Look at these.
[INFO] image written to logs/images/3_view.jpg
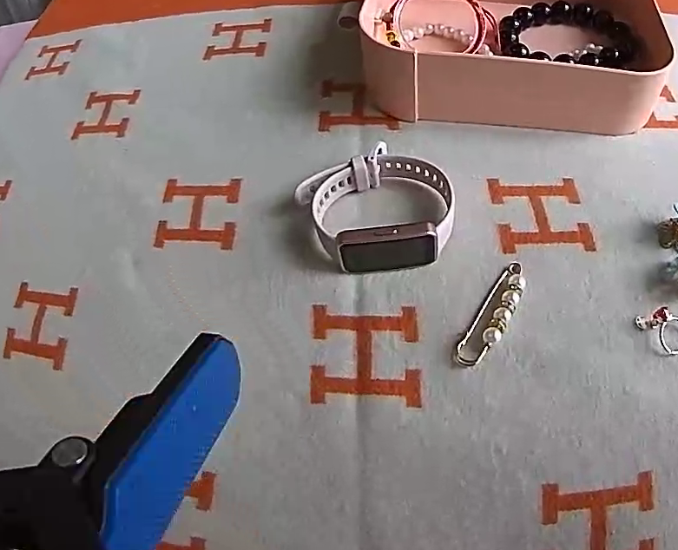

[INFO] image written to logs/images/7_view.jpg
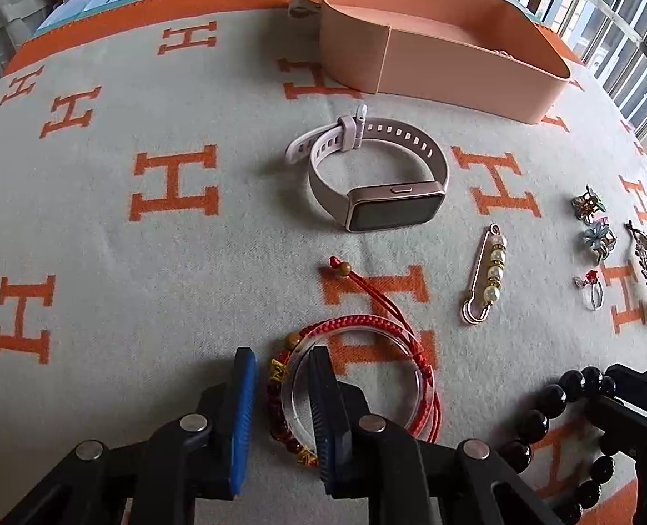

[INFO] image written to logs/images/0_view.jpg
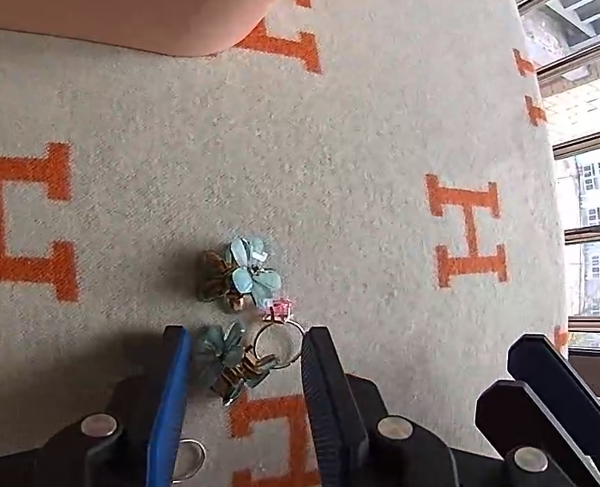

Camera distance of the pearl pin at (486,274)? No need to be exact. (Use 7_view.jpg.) 15 cm
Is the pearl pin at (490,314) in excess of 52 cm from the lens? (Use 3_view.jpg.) no
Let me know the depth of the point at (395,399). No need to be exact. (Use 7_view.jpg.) 12 cm
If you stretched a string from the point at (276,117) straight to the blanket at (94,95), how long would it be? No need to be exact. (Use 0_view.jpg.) 6 cm
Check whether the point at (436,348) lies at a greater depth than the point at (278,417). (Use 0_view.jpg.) yes
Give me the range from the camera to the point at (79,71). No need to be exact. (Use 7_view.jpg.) 19 cm
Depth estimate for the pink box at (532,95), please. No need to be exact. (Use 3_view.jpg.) 25 cm
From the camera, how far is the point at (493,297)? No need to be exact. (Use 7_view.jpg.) 14 cm
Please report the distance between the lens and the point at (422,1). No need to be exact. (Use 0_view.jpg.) 19 cm
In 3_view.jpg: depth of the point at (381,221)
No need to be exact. 25 cm
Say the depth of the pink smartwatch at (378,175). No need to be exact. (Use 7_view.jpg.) 16 cm
